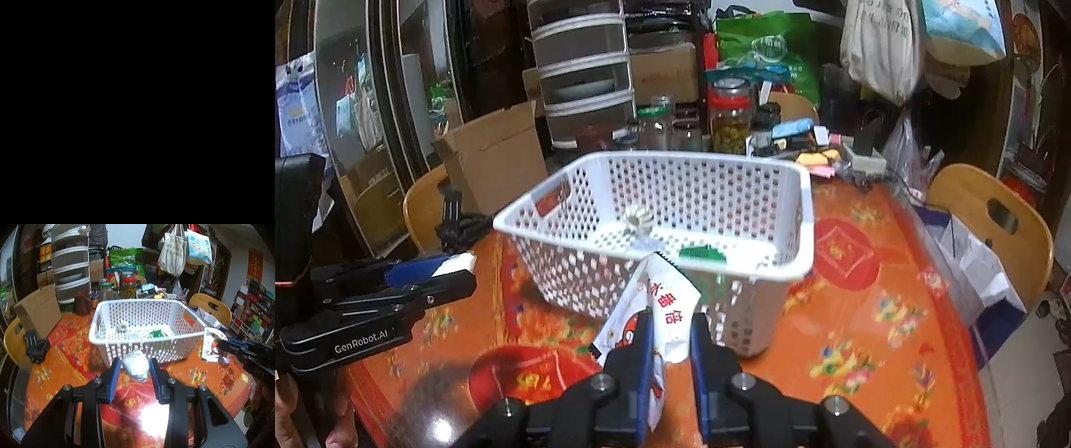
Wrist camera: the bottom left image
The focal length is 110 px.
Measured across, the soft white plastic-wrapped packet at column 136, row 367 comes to 2.6 cm.
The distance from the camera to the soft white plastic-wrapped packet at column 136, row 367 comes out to 10.5 cm.
